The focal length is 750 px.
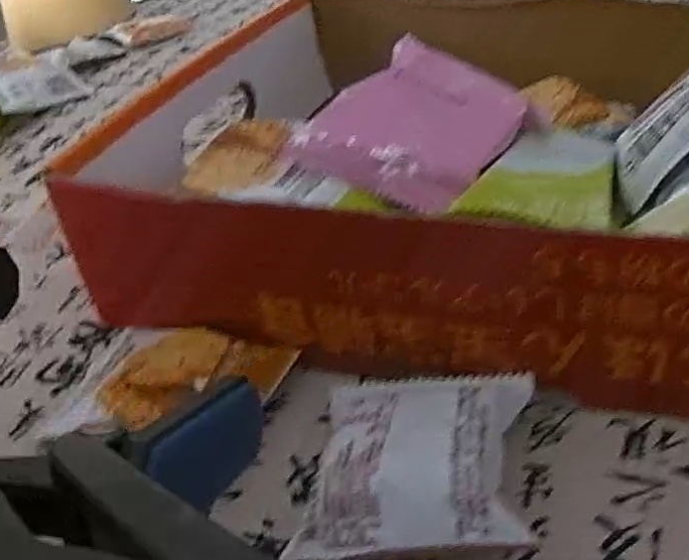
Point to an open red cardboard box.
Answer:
(507, 297)

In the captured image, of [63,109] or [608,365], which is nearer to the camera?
[608,365]

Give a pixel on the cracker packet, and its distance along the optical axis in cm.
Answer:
[174,373], 24.0 cm

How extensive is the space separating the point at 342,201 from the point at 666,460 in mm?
135

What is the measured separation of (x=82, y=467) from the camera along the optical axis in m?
0.086

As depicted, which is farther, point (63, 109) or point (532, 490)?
point (63, 109)

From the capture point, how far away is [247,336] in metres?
0.262

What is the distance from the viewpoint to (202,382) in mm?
238

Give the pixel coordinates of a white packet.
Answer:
[416, 473]

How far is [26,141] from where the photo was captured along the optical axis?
1.600 ft

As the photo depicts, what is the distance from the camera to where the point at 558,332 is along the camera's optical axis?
8.13 inches

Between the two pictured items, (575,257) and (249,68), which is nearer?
(575,257)

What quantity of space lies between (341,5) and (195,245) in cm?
23.0

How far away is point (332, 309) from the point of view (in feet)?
0.772

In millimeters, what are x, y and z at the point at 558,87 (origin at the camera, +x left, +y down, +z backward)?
(-104, -95, -350)

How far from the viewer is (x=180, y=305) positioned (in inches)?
10.48

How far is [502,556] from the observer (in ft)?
0.619

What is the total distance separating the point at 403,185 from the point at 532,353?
0.075 metres

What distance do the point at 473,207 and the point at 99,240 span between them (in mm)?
135

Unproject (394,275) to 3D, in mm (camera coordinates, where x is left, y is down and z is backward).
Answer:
(-14, -1, -216)
